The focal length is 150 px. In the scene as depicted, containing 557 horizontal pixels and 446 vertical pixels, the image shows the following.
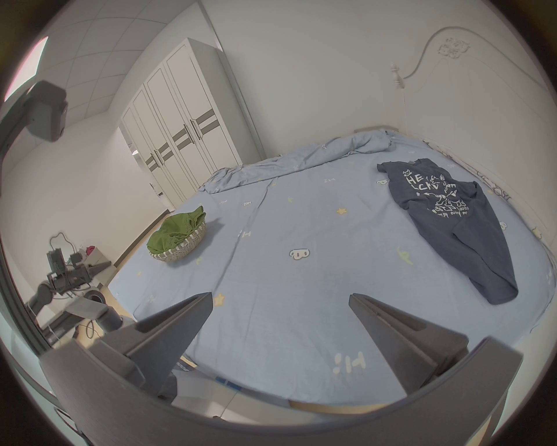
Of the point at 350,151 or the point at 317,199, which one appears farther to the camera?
the point at 350,151

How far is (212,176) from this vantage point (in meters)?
1.271

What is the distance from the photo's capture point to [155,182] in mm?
1961

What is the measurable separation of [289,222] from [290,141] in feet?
5.246

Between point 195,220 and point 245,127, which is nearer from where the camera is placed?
point 195,220

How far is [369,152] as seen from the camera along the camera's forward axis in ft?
2.487

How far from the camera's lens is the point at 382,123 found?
129.3cm

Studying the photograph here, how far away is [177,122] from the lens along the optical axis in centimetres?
128.1

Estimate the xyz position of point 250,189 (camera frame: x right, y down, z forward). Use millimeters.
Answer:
(-167, -203, 884)

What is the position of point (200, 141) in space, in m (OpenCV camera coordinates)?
(-0.848, -0.894, 1.405)

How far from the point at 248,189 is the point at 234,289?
65.5 cm

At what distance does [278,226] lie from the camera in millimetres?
492

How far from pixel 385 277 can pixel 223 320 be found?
34.7cm

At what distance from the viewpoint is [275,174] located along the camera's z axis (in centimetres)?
91.3

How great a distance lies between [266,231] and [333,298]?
0.987 feet

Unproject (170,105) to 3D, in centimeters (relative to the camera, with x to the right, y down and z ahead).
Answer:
(-118.9, -129.5, 115.1)

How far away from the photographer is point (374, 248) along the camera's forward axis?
0.303 metres

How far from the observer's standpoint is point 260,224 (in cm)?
54.0

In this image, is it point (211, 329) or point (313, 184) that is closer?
point (211, 329)

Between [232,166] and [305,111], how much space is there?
103.2 cm

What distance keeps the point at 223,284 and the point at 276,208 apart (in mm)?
341

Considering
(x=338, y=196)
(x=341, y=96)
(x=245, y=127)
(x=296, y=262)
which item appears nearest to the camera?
(x=296, y=262)

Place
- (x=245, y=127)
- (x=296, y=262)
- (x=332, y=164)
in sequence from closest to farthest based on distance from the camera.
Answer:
(x=296, y=262)
(x=332, y=164)
(x=245, y=127)
